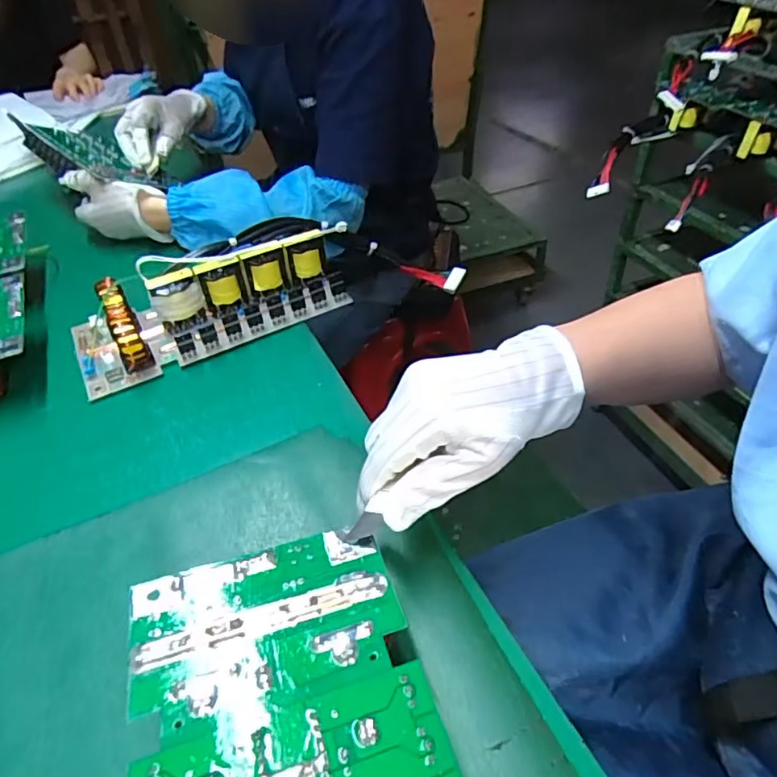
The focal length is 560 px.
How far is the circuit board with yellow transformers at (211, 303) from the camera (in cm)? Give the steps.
Opposite edges: (72, 332), (346, 228)
Real size ≈ 29.1 cm
Apparent size = √((346 − 72)² + (332 − 228)²) = 293 px
Depth = focal length × real size ÷ apparent size = 560 × 29.1 ÷ 293 = 55.6 cm
